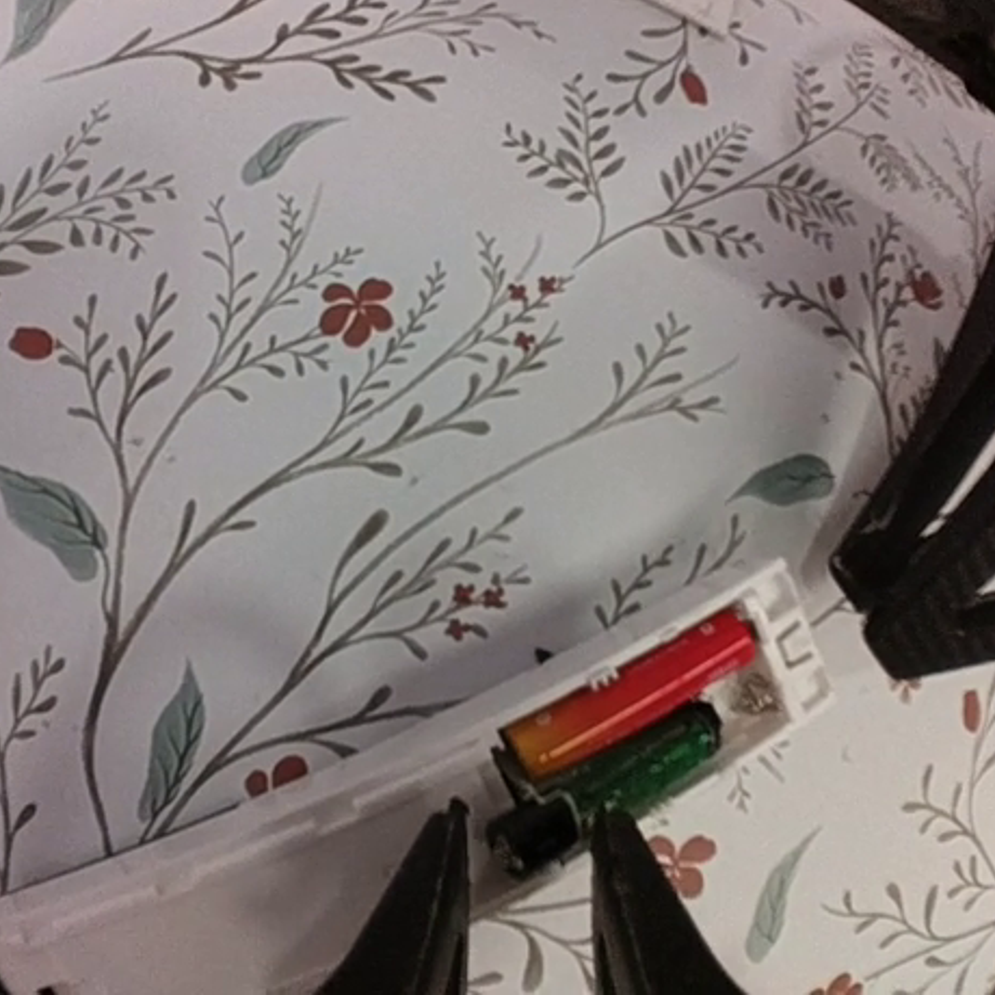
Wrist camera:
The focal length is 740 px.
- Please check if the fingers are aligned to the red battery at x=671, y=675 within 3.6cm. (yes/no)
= yes
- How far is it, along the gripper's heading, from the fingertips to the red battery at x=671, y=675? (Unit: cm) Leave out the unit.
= 2.4
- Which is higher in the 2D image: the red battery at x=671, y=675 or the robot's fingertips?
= the red battery at x=671, y=675
